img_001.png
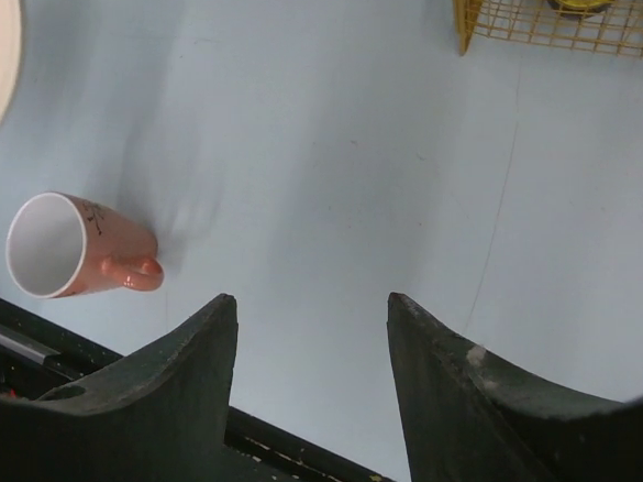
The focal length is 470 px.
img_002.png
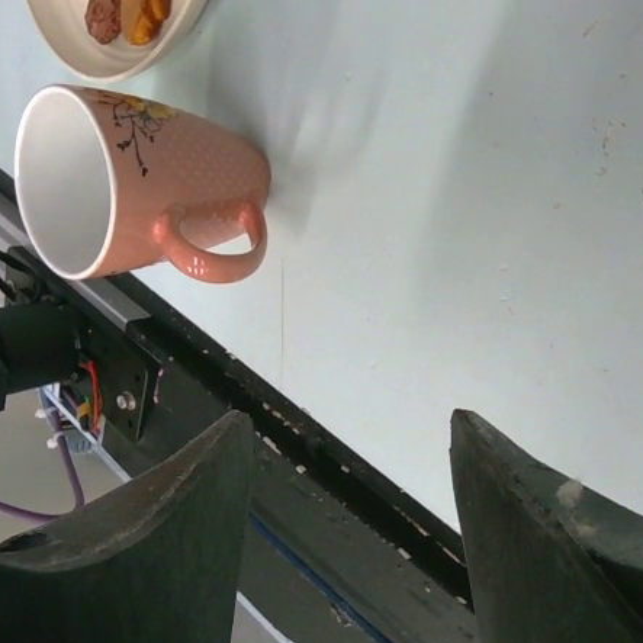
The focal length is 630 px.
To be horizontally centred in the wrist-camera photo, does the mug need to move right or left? right
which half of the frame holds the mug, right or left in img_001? left
